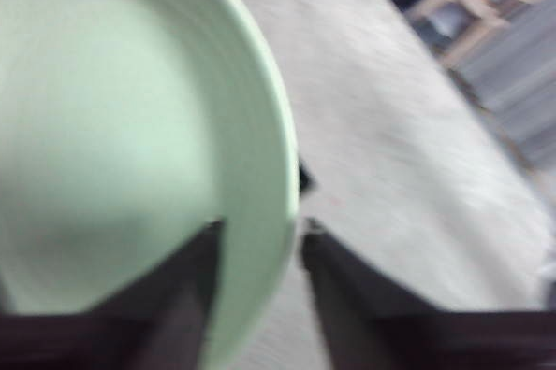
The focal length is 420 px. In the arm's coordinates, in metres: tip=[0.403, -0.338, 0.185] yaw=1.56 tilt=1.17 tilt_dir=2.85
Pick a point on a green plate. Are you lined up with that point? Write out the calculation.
Green plate: at (126, 120)
Where the gripper would land, going straight down: (101, 364)
Offset right in the image ≈ -0.044 m (as if seen from straight overhead; perspective puts the point's pixel right of the landing spot)
Offset up in the image ≈ 0.056 m
Image right, in the arm's axes = (cos(yaw), sin(yaw)) = (cos(1.56), sin(1.56)) = (0.011, 1.000)
Image up, in the arm's axes = (-sin(yaw), cos(yaw)) = (-1.000, 0.011)
Move = offset right * image right + offset up * image up = -0.044 * (0.011, 1.000) + 0.056 * (-1.000, 0.011) = (-0.056, -0.043) m
New position = tip + move = (0.403, -0.338) + (-0.056, -0.043) = (0.347, -0.381) m
Length of the move = sqrt((-0.056)^2 + (-0.043)^2) = 0.071 m
Lined up (within 0.02 m)? 0.071 >= 0.02, so no
